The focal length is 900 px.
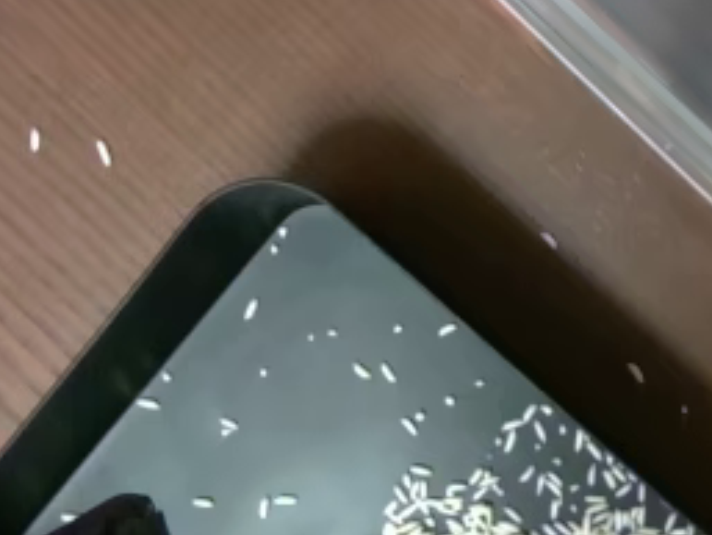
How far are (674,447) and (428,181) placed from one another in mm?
107

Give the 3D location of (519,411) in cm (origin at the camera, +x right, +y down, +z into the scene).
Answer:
(4.9, 4.3, 26.5)

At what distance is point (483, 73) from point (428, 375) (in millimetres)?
91

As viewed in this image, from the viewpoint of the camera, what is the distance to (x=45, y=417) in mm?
274

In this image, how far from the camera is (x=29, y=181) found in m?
0.301

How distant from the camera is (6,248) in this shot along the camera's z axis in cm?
30.6

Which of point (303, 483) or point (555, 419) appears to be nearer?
point (555, 419)

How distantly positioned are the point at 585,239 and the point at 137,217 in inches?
5.37

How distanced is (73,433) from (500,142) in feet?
0.496

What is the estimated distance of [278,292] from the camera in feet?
0.919

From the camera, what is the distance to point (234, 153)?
0.282 m

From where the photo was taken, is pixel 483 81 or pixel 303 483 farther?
pixel 303 483

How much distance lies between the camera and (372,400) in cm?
27.7

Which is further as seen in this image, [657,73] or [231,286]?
[231,286]

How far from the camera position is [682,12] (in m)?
0.238

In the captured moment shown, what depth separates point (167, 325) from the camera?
278 mm

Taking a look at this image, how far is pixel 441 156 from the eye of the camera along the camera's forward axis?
264 mm

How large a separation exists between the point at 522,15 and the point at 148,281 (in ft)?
0.412

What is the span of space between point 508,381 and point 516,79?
89 mm

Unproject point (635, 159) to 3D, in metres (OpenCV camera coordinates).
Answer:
(0.080, -0.031, 0.248)

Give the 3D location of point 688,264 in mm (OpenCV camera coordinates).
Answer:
(96, 0, 248)
